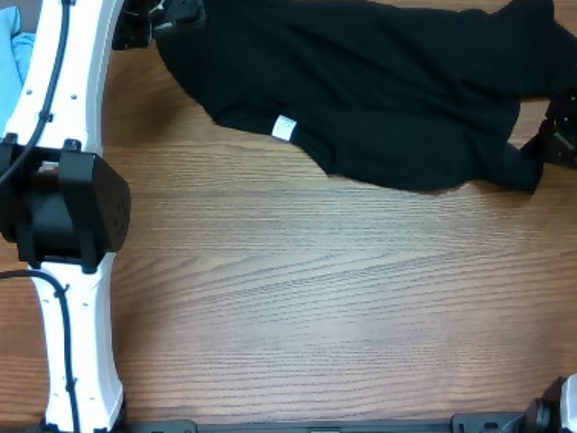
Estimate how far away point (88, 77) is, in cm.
53.4
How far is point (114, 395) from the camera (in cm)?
68.4
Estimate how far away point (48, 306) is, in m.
0.604
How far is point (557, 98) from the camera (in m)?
0.790
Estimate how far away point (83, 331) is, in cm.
61.2
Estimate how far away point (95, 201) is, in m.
0.520
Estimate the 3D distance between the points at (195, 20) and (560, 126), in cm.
41.8
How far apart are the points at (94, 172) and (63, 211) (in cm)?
7.5
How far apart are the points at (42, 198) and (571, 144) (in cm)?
55.6
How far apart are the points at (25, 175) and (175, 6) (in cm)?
25.7
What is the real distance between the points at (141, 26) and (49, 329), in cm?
31.9
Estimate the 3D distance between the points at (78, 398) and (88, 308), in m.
0.104
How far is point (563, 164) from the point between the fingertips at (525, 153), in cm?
7.2
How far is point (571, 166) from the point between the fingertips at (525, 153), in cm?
8.0
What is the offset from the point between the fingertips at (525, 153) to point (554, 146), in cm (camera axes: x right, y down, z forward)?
0.3, -0.8, -8.9
